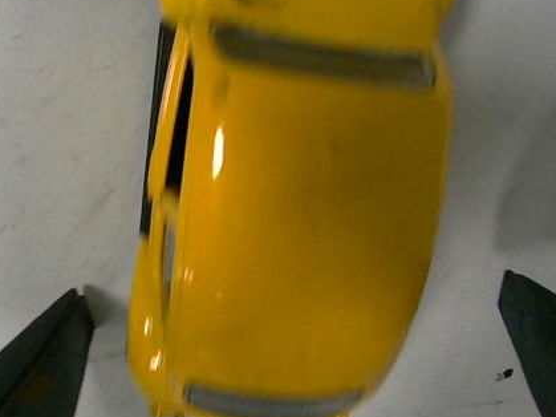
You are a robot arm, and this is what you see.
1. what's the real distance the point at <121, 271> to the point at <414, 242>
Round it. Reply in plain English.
That's roughly 5cm.
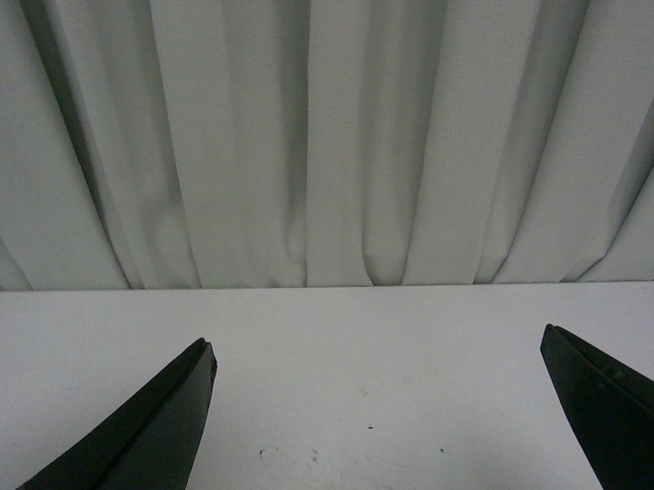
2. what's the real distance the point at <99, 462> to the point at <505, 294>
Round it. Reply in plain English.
That's roughly 56cm.
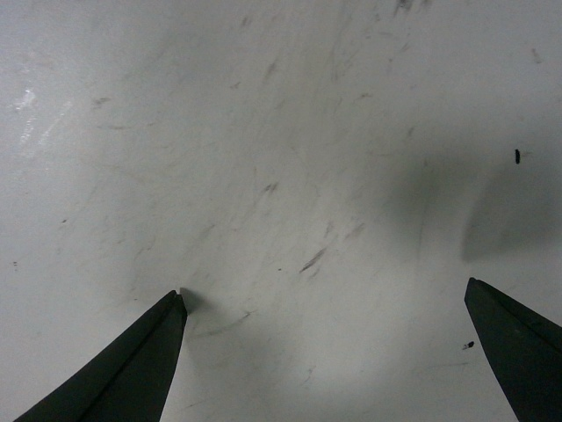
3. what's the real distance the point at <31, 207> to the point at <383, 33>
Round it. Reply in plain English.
That's roughly 10cm.
